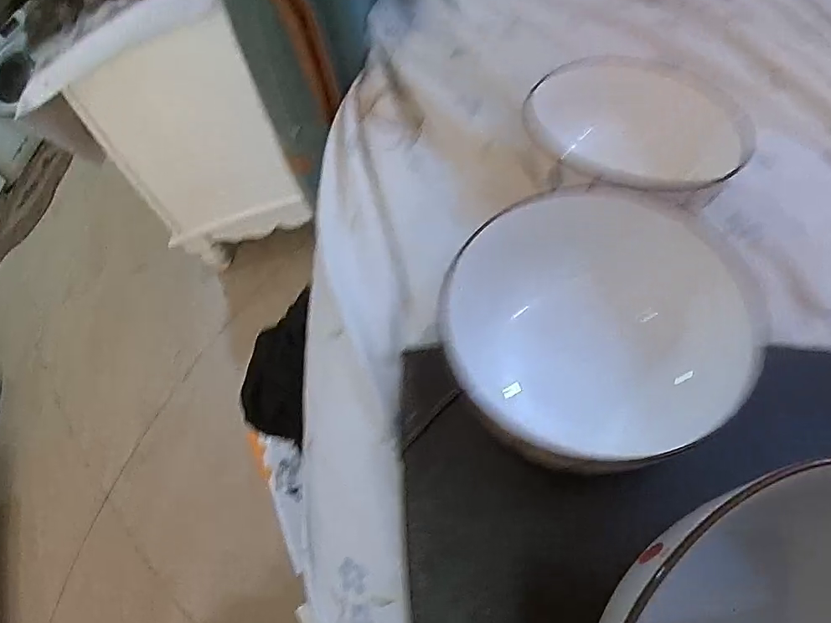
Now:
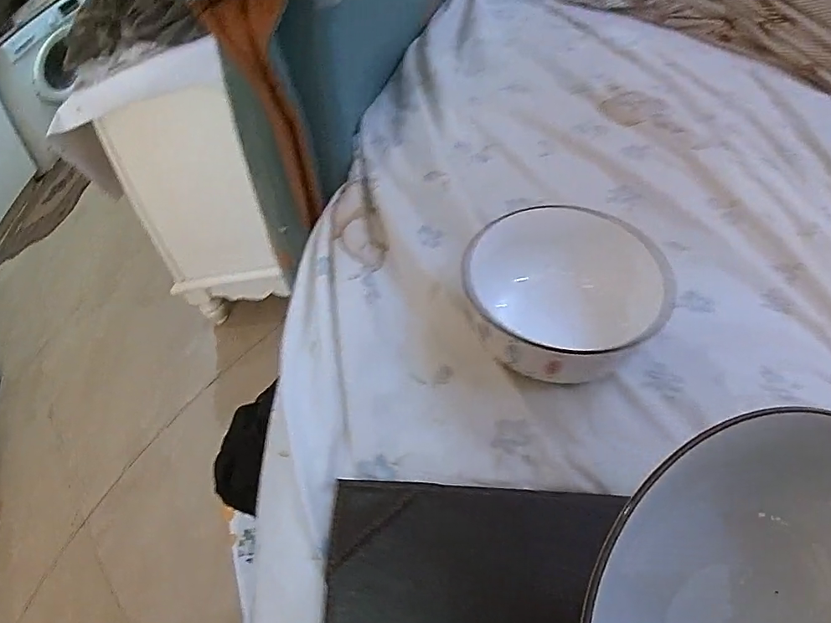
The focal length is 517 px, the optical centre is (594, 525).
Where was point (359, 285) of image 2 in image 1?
[399, 154]
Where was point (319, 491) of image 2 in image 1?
[384, 365]
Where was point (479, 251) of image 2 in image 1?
[537, 102]
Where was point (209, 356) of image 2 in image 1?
[217, 303]
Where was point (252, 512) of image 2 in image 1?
[293, 427]
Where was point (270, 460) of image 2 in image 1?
[317, 350]
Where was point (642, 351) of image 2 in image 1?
[716, 201]
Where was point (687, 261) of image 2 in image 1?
[741, 121]
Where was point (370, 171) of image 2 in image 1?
[390, 55]
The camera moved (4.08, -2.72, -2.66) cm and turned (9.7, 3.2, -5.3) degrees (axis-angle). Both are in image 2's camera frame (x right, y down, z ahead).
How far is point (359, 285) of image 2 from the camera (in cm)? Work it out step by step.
Match in image 1: (399, 154)
Lens distortion: too large to triangulate
Estimated depth ~ 26.7 cm
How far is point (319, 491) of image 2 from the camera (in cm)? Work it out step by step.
Match in image 1: (384, 365)
Lens distortion: too large to triangulate
Estimated depth ~ 24.1 cm
